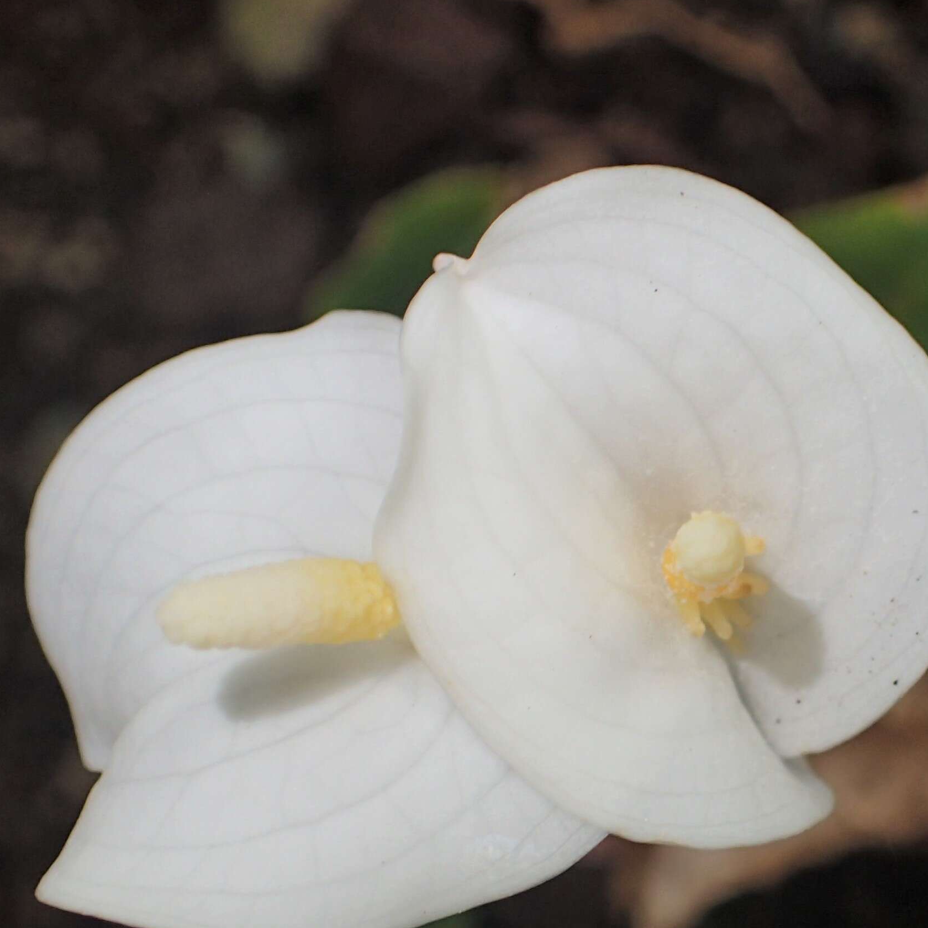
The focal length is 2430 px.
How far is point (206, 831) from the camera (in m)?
0.18
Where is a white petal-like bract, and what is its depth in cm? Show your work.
Location: (626, 451)
Opposite edges: (607, 174), (738, 840)
Size in pixels = √((738 − 607)² + (840 − 174)²) = 679 px
Real size ≈ 5.1 cm
Depth = focal length × real size ÷ size in pixels = 2430 × 5.1 ÷ 679 = 18.3 cm
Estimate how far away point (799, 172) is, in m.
0.29
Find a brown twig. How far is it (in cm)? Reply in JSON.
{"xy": [659, 24], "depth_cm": 28.9}
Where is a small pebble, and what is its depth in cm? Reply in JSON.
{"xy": [286, 15], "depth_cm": 29.6}
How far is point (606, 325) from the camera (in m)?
0.18
